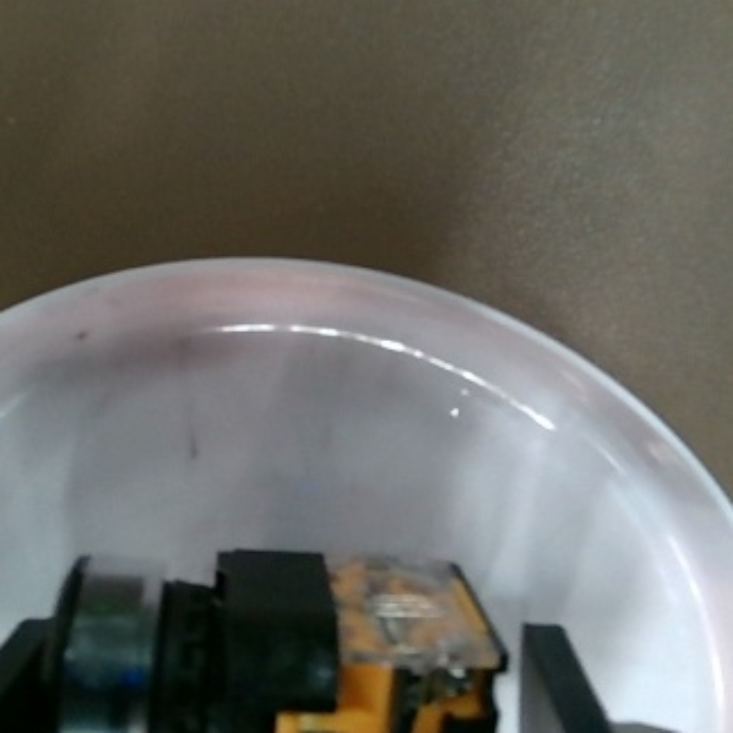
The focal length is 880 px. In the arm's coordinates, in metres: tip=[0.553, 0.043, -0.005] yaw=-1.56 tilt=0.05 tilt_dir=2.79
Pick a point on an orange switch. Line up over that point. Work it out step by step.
Orange switch: pixel (355, 675)
Spot straight below the gripper: (301, 654)
Error right in the image ≈ 0.011 m
Error up in the image ≈ 0.016 m, ignoring height (the point only appears below the landing spot because of the viewpoint)
Image right, in the arm's axes = (cos(yaw), sin(yaw)) = (cos(-1.56), sin(-1.56)) = (0.011, -1.000)
Image up, in the arm's axes = (-sin(yaw), cos(yaw)) = (1.000, 0.011)
Move = error right × image right + error up × image up = 0.011 × (0.011, -1.000) + 0.016 × (1.000, 0.011) = (0.016, -0.011) m
Goal = tip + move = (0.553, 0.043) + (0.016, -0.011) = (0.569, 0.032) m
Length of the move = √(0.016² + (-0.011)²) = 0.019 m
Lined up before the move (within 0.02 m)? 0.019 < 0.02, so yes
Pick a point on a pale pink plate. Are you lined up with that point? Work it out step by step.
Pale pink plate: pixel (309, 386)
Spot straight below the gripper: (301, 654)
Error right in the image ≈ 0.003 m
Error up in the image ≈ 0.052 m
Image right, in the arm's axes = (cos(yaw), sin(yaw)) = (cos(-1.56), sin(-1.56)) = (0.011, -1.000)
Image up, in the arm's axes = (-sin(yaw), cos(yaw)) = (1.000, 0.011)
Move = error right × image right + error up × image up = 0.003 × (0.011, -1.000) + 0.052 × (1.000, 0.011) = (0.052, -0.002) m
Goal = tip + move = (0.553, 0.043) + (0.052, -0.002) = (0.605, 0.041) m
Length of the move = √(0.052² + (-0.002)²) = 0.052 m
Lined up (within 0.02 m)? 0.052 ≥ 0.02, so no
